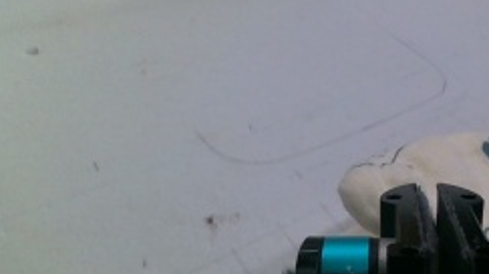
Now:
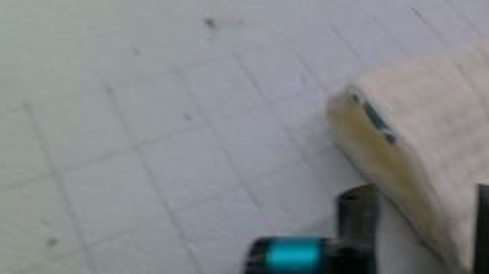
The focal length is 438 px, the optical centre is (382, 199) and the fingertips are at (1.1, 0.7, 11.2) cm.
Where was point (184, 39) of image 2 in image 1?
[187, 242]
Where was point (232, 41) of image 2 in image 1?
[230, 237]
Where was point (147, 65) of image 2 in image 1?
out of view
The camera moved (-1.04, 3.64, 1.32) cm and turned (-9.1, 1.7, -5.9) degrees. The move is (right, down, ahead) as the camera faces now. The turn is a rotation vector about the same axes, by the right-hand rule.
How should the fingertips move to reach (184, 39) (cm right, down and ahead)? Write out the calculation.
Same point in image 1: (187, 242)
Lens distortion: small
Without the rotation = (187, 242) rotated by (9.1, -1.7, 5.9) degrees = (171, 151)
Parallax in y = 151 - 39 = 112 px
Pixels from centre = 151 - 199 = -48 px
Depth = (focal length · move down - pixels from centre · move ahead) / parallax = (438 · 3.64 - (-48) · 1.32) / 112 = (1594.32 - (-63.36)) / 112 = 1657.68 / 112 = 14.8 cm
Right of the camera = (x - centre x) · depth / focal length = (184 - 382) · 14.8 / 438 = -6.7 cm
Down from the camera = (y - centre y) · depth / focal length = (39 - 199) · 14.8 / 438 = -5.4 cm
From the fingertips = (right, down, depth) - fingertips = (-6.7, -5.4, 14.8) - (1.1, 0.7, 11.2) = (-7.8, -6.1, 3.6) cm
Between the fingers? no
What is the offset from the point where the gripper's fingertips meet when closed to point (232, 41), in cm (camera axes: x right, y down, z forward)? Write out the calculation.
Same point in image 1: (230, 237)
Lens distortion: small
Without the rotation = (230, 237) rotated by (9.1, -1.7, 5.9) degrees = (215, 151)
Parallax in y = 151 - 41 = 110 px
Pixels from centre = 151 - 199 = -48 px
Depth = (focal length · move down - pixels from centre · move ahead) / parallax = (438 · 3.64 - (-48) · 1.32) / 110 = (1594.32 - (-63.36)) / 110 = 1657.68 / 110 = 15.1 cm
Right of the camera = (x - centre x) · depth / focal length = (232 - 382) · 15.1 / 438 = -5.2 cm
Down from the camera = (y - centre y) · depth / focal length = (41 - 199) · 15.1 / 438 = -5.4 cm
From the fingertips = (right, down, depth) - fingertips = (-5.2, -5.4, 15.1) - (1.1, 0.7, 11.2) = (-6.3, -6.1, 3.9) cm
Between the fingers? no
